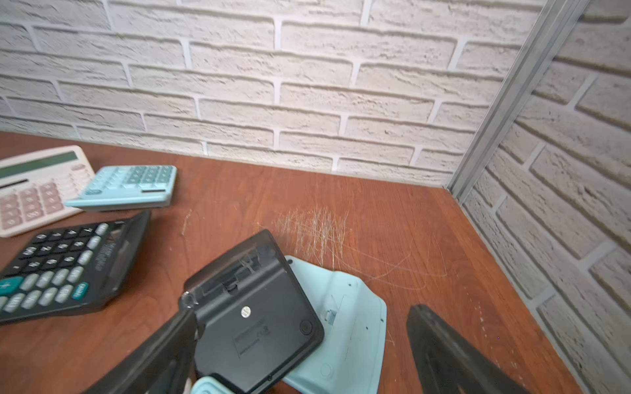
**Is the black calculator located at 252,317 rightward of where the gripper currently is?
[A] Yes
[B] No**
[B]

**Depth of the black calculator located at 252,317 from the viewer?
[A] 119mm
[B] 217mm
[C] 396mm
[D] 722mm**
[B]

